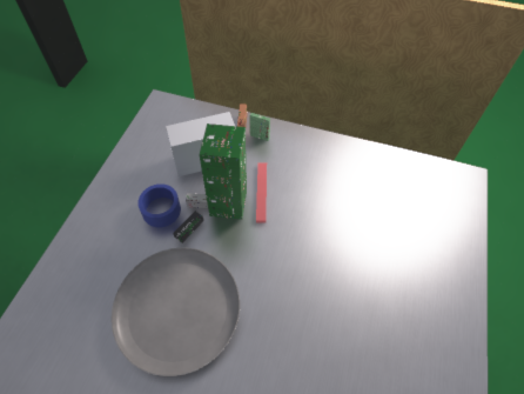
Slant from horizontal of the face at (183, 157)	90°
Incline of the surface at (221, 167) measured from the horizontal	90°
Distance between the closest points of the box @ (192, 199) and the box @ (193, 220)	0.020 m
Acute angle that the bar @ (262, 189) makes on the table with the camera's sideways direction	89°
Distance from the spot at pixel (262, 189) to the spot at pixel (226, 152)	0.258 m
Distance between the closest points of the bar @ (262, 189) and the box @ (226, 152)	0.026 m
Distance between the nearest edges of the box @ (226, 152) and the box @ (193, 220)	0.018 m
